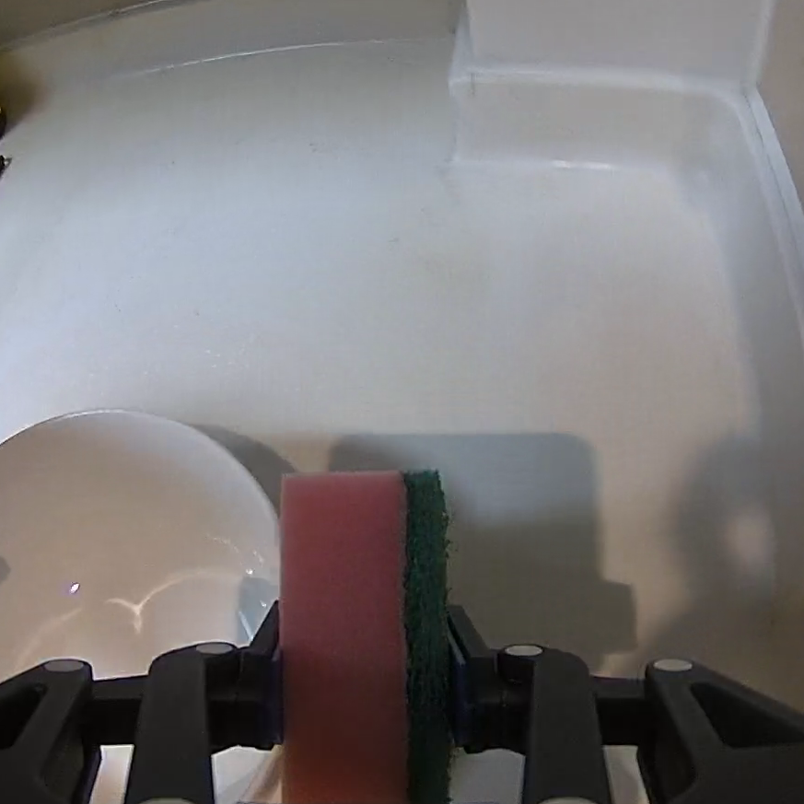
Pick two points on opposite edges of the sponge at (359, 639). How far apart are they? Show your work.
Real span ≈ 2.8 cm
Edges: (280, 640), (447, 638)
Apparent span = sqrt((447 - 280)^2 + (640 - 638)^2) = 167 px
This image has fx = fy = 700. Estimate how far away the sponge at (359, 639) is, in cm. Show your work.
Depth = focal length * real span / apparent span = 700 * 2.8 / 167 = 11.7 cm
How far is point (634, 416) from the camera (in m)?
0.259
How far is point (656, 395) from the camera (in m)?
0.261
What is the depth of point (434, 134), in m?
0.356
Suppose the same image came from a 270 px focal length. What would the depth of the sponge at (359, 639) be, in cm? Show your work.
Depth = focal length * real span / apparent span = 270 * 2.8 / 167 = 4.5 cm
